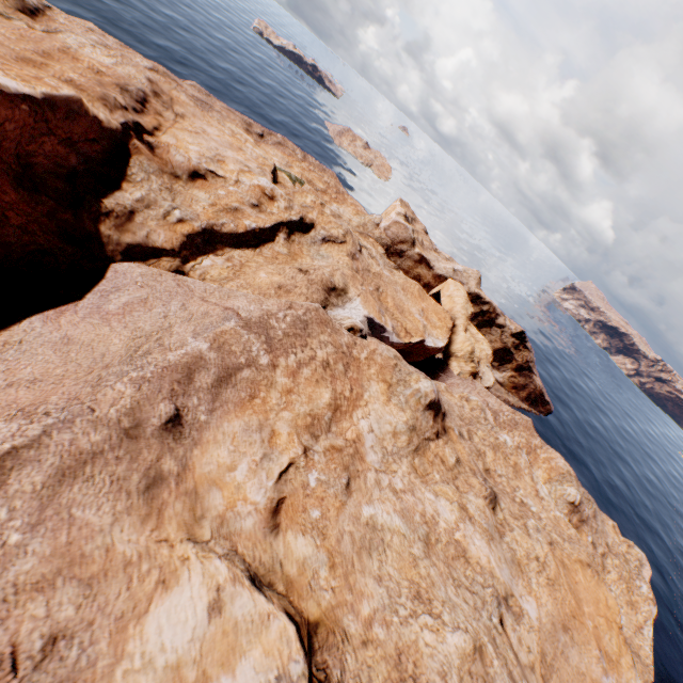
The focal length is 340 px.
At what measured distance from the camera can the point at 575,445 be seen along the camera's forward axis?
7181cm

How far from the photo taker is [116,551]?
36.2ft

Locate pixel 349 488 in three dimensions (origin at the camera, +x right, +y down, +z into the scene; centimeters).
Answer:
(46, 842, 1959)

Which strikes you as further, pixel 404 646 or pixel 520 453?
pixel 520 453

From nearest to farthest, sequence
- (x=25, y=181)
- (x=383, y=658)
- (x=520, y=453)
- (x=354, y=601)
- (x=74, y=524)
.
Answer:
1. (x=74, y=524)
2. (x=383, y=658)
3. (x=354, y=601)
4. (x=25, y=181)
5. (x=520, y=453)

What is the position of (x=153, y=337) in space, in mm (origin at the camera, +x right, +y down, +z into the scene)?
(-9790, -194, 17750)

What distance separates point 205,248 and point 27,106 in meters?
12.4

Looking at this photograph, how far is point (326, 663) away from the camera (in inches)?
527

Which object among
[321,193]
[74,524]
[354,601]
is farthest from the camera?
[321,193]

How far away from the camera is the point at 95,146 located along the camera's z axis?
898 inches

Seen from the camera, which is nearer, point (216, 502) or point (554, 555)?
point (216, 502)

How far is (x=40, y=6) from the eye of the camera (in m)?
29.8

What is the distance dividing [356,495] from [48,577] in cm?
1362

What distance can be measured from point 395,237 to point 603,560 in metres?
51.4

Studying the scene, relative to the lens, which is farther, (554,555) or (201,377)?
(554,555)

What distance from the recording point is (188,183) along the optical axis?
99.7ft

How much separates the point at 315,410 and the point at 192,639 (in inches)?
467

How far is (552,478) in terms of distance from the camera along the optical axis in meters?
41.0

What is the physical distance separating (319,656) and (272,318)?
55.0 feet

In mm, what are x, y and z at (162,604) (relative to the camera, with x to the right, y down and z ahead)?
(-5713, 8407, 10914)

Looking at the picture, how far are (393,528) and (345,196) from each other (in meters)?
57.2

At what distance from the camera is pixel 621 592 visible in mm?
36625

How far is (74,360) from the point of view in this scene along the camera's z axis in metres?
15.8
